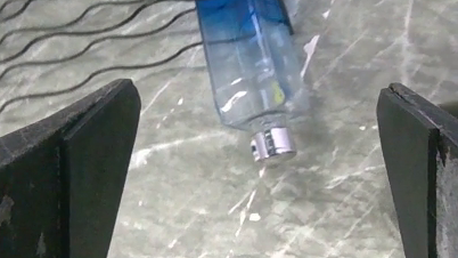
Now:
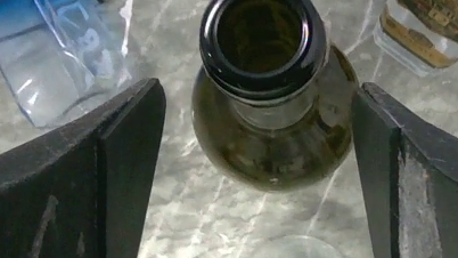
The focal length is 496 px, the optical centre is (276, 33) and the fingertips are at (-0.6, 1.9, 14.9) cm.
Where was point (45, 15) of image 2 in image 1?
[258, 32]
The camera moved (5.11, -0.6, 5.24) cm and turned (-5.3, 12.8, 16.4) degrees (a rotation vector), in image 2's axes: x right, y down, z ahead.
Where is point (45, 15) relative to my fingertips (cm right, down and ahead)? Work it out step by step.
In image 1: (258, 32)
Lens distortion: small
Without the rotation = (258, 32) rotated by (5.3, -12.8, -16.4) degrees = (139, 7)
Shift in x = 139 − 45 = 94 px
Pixels from centre = 139 − 276 = -137 px
Depth = (focal length × move right − pixels from centre × move ahead) ÷ shift = (496 × 5.11 − (-137) × 5.24) ÷ 94 = (2534.56 − (-717.88)) ÷ 94 = 3252.44 ÷ 94 = 34.6 cm
Right of the camera ≈ -16.3 cm
Down from the camera ≈ -1.2 cm
From the fingertips = (right, down, depth) − fingertips = (-16.3, -1.2, 34.6) − (-0.6, 1.9, 14.9) = (-15.7, -3.1, 19.7) cm
Between the fingers? no
